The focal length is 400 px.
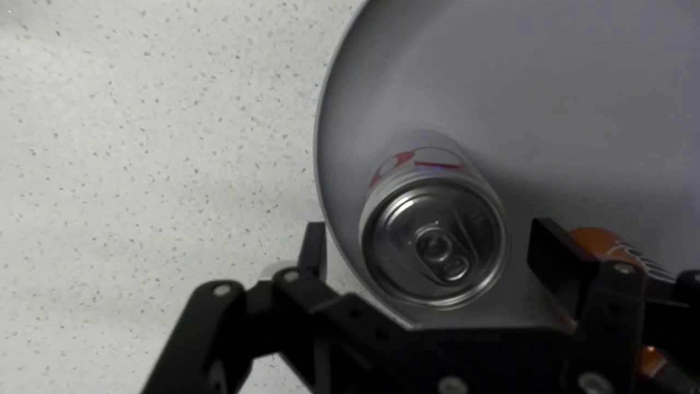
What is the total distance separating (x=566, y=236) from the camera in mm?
142

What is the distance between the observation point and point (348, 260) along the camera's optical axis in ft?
0.831

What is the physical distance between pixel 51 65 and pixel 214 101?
0.097 meters

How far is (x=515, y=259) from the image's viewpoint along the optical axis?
0.853 ft

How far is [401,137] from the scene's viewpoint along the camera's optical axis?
23.9cm

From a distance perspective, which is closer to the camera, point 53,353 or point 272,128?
point 272,128

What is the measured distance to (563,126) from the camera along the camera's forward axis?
0.234 m

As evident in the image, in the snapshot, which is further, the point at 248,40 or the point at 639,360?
the point at 248,40

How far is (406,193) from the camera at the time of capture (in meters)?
0.151

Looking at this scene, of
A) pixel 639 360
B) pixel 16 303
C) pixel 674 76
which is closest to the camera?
pixel 639 360

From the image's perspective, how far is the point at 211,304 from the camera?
103mm

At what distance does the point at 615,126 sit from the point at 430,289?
0.162 m

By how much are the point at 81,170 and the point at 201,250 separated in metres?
0.089

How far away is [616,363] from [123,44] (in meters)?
0.266

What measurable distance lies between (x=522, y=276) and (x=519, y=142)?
0.090 m

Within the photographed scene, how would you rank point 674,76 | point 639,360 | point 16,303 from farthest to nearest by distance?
point 16,303, point 674,76, point 639,360

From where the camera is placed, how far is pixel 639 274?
11.6 centimetres

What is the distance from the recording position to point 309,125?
0.788ft

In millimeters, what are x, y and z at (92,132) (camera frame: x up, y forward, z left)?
(40, 247, 160)

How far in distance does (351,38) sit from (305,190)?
0.094 m

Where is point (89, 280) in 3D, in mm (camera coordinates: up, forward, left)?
(-58, 278, 182)

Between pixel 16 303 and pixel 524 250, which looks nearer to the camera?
pixel 524 250

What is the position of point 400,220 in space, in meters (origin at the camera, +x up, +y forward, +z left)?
(-0.009, 0.153, -0.018)
